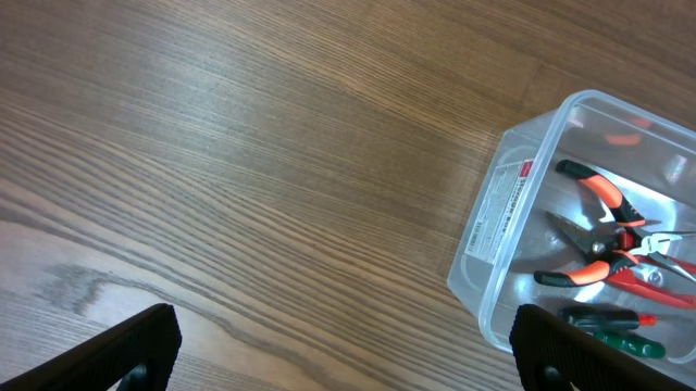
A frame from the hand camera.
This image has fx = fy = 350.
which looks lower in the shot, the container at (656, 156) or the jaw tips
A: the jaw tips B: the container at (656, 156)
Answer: A
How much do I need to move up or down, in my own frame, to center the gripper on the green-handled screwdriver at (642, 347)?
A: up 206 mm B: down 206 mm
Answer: B
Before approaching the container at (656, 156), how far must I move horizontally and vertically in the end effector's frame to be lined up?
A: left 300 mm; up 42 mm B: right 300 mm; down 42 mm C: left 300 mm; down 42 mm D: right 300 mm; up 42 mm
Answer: B
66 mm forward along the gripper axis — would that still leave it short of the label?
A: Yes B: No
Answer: A
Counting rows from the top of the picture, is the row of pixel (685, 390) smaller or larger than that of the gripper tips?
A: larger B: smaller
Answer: A
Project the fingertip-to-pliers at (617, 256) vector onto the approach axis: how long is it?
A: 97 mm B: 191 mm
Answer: B
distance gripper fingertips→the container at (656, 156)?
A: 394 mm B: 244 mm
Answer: A
